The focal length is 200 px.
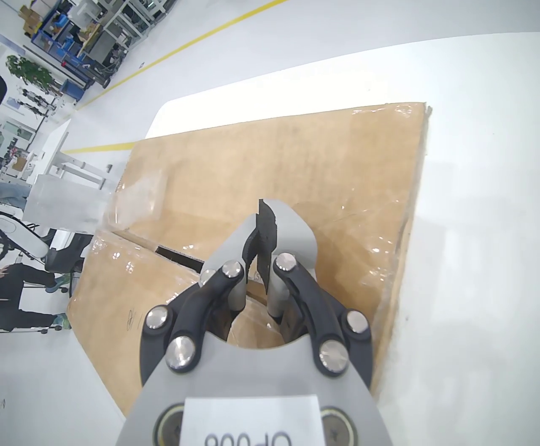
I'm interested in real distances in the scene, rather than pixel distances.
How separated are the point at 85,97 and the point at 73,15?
156.2cm

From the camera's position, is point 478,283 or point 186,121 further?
point 186,121

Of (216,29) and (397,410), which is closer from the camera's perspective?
(397,410)

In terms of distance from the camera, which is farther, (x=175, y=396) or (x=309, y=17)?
(x=309, y=17)

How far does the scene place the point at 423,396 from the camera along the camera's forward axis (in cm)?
16.6

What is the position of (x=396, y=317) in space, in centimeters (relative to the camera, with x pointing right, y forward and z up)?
(13.6, 19.7, -10.4)

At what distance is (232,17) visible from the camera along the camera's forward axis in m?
1.984

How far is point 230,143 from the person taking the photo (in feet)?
0.569

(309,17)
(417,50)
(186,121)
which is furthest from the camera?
(309,17)

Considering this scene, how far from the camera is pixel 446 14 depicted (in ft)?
2.832

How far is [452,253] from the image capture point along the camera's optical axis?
7.37 inches

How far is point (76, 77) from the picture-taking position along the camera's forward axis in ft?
12.357

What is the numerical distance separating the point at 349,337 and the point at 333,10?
1924mm

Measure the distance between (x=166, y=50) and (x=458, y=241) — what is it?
372.3 centimetres

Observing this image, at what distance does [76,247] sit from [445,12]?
2825 mm

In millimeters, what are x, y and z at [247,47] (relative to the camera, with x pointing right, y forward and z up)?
(-138, 1656, 1426)

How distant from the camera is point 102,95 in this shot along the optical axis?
3540mm

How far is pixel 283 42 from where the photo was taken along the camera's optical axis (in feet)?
4.679

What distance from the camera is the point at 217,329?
7.5cm

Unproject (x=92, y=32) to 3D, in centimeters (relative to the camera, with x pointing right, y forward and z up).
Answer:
(-297.6, 316.1, 318.5)

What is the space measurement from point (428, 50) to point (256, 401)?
421mm

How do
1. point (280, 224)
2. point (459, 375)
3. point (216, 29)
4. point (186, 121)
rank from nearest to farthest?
point (280, 224), point (459, 375), point (186, 121), point (216, 29)

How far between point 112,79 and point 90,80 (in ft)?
2.858
